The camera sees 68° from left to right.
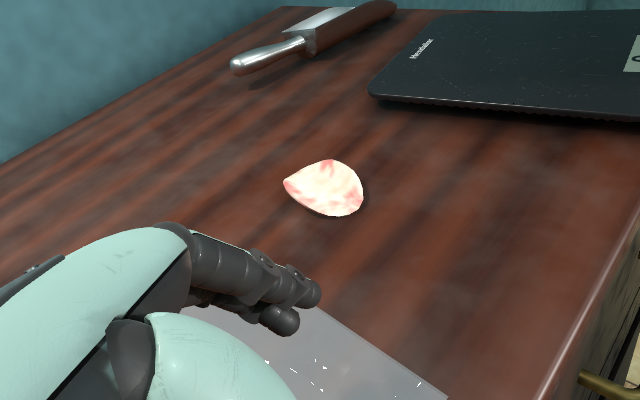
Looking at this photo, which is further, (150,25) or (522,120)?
(150,25)

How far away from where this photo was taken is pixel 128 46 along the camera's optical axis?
23.07 inches

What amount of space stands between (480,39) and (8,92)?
19.07 inches

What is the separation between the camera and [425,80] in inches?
15.24

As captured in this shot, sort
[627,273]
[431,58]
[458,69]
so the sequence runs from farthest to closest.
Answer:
1. [431,58]
2. [458,69]
3. [627,273]

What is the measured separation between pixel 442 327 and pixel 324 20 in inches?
17.38

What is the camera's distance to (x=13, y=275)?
344mm

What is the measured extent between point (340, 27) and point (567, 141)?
279mm

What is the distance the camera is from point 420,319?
0.765 ft

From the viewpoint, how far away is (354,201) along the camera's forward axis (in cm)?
30.9

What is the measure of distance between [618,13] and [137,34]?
0.518 m

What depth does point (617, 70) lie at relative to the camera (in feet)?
1.086

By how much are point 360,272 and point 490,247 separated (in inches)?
2.84

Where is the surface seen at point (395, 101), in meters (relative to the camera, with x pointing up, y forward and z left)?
(0.085, 0.409, -0.065)

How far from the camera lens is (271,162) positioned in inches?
14.95

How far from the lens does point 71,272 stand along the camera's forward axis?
0.080 metres

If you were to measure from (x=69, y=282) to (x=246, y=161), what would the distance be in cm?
31.8

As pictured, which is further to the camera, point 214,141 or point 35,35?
point 35,35

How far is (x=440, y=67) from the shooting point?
0.399m

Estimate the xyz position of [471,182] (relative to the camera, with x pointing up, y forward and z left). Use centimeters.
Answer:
(1.1, 30.3, -9.7)

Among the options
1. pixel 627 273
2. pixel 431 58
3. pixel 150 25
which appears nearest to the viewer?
pixel 627 273

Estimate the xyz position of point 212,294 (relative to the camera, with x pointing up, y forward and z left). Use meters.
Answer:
(-0.032, 0.162, 0.037)

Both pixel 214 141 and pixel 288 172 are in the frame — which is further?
pixel 214 141
